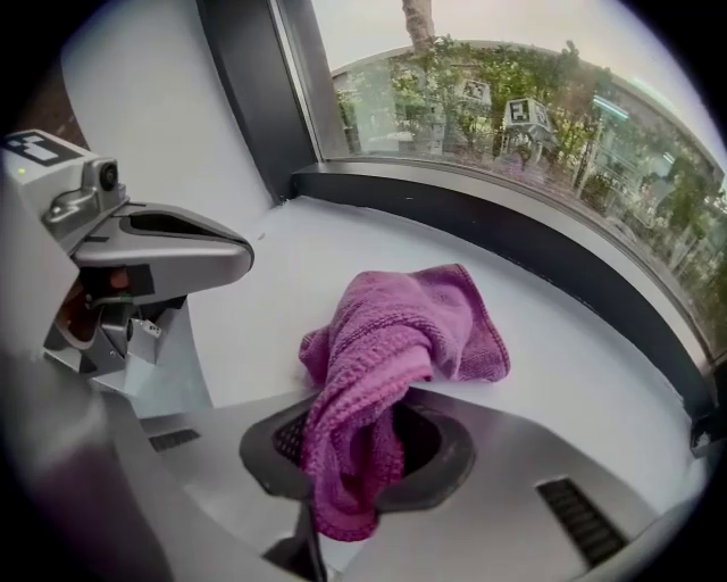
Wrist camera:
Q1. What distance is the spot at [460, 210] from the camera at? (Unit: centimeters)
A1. The spot at [460, 210] sits about 15.1 cm away.

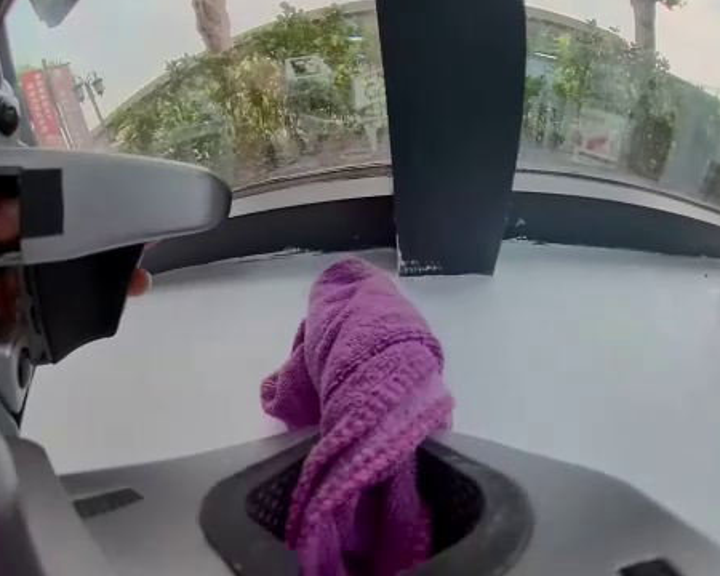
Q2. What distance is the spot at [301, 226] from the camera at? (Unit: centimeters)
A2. The spot at [301, 226] sits about 21.4 cm away.

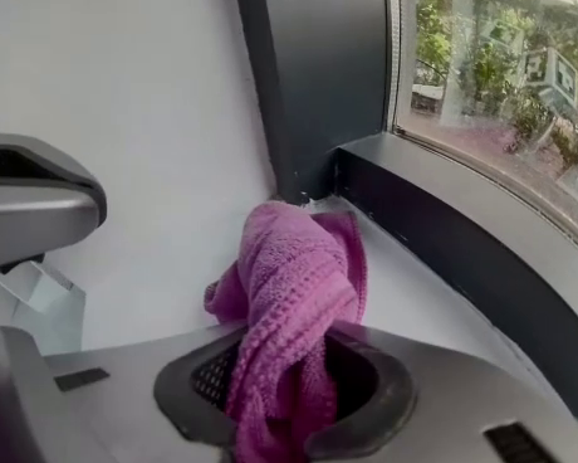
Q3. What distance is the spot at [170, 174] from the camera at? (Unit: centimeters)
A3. The spot at [170, 174] sits about 13.9 cm away.

